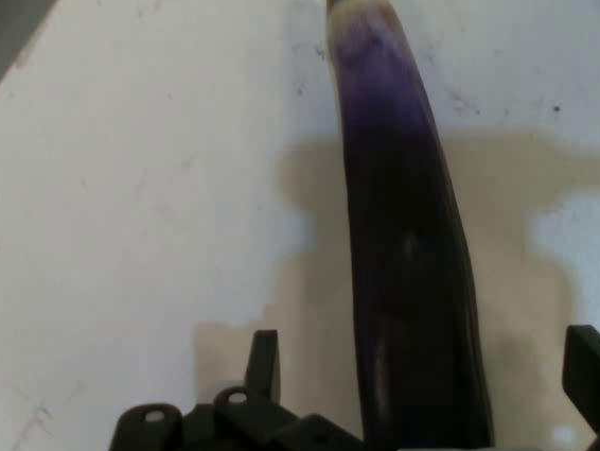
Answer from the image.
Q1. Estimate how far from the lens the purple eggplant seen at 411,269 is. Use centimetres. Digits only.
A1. 19.0

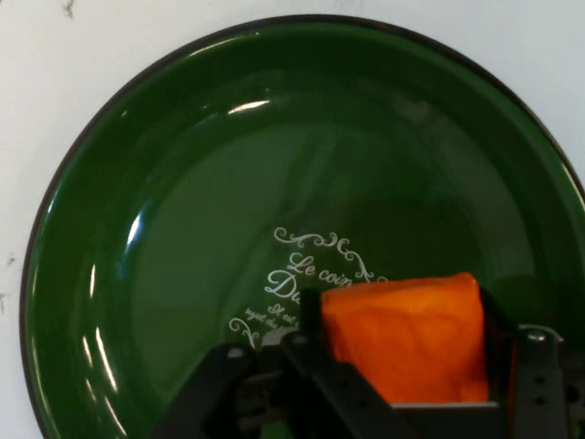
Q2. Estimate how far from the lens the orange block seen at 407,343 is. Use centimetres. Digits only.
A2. 15.6

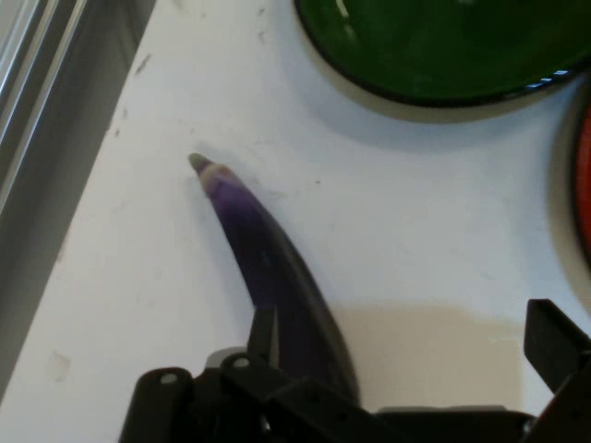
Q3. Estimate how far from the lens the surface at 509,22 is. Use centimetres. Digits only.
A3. 34.7

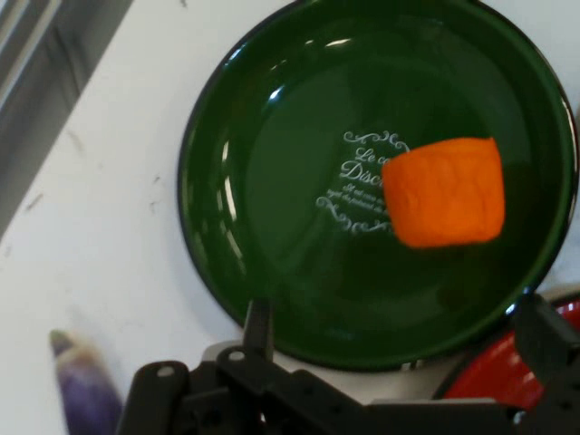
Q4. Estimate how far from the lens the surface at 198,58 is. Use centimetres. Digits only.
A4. 38.9

